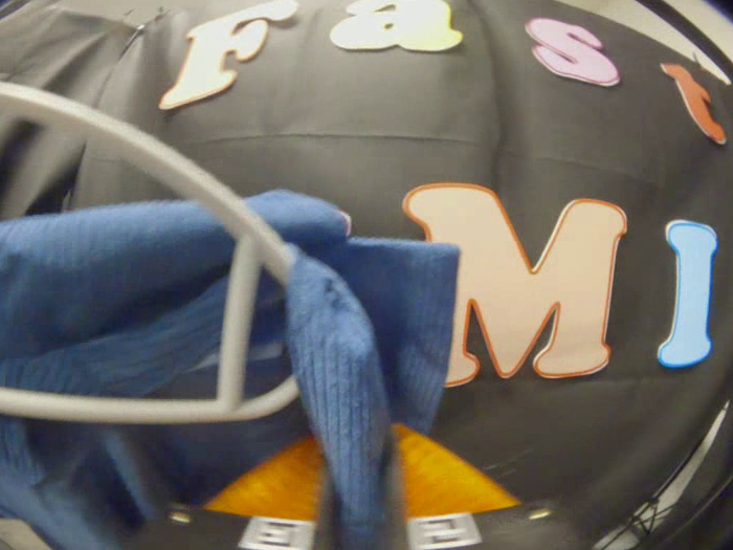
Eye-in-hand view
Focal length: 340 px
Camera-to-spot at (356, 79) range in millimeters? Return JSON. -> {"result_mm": 463}
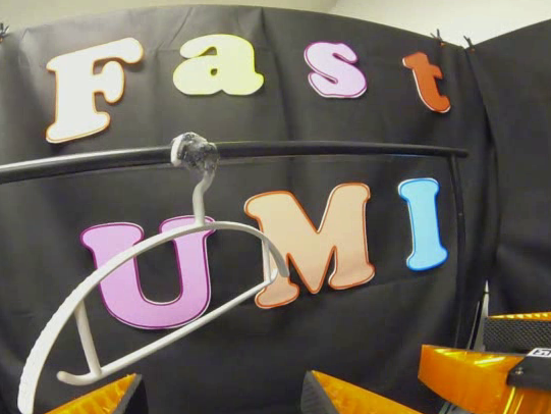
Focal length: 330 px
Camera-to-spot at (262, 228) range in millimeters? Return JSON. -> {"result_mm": 716}
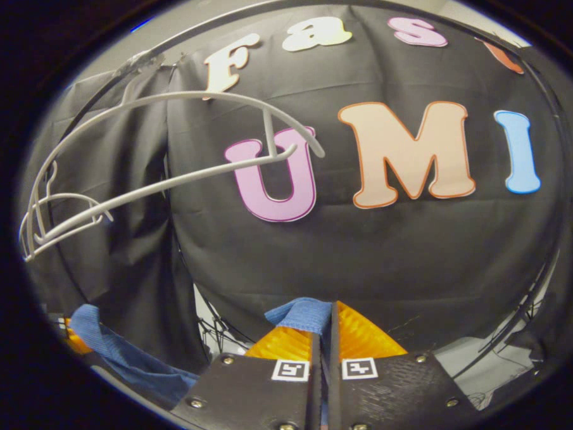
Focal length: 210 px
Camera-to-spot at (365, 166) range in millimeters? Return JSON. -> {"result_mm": 457}
